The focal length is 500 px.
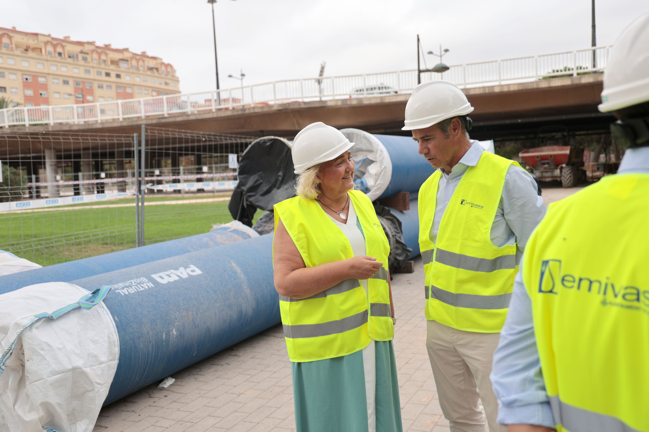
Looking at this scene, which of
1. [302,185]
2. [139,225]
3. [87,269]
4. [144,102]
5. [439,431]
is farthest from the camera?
[144,102]

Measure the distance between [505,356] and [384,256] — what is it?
1.63 meters

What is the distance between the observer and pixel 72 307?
11.8ft

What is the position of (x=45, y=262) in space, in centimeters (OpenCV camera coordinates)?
(-534, 90, 950)

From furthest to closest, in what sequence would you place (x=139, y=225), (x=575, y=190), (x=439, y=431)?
(x=575, y=190) → (x=139, y=225) → (x=439, y=431)

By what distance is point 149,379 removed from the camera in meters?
4.30

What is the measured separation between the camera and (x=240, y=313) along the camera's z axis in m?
5.18

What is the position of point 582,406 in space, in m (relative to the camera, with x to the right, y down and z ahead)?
(0.54, 0.40, 1.04)

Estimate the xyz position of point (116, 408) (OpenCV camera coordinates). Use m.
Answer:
(-1.76, 1.63, 4.18)

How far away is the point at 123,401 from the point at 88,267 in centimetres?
171

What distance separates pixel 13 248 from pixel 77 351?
8.10 m

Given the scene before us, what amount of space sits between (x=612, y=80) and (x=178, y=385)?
450 cm

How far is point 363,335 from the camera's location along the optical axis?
2568 mm

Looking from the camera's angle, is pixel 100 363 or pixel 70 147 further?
pixel 70 147

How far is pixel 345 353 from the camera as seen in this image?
2494mm

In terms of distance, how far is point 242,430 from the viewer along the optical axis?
373 cm

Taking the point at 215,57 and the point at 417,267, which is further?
the point at 215,57

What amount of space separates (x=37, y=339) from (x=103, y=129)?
103 feet

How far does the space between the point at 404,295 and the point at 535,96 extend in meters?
20.6

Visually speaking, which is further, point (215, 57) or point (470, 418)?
point (215, 57)

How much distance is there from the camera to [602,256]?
1003 millimetres

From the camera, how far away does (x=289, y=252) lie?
8.13 feet

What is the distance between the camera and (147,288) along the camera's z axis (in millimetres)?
4461
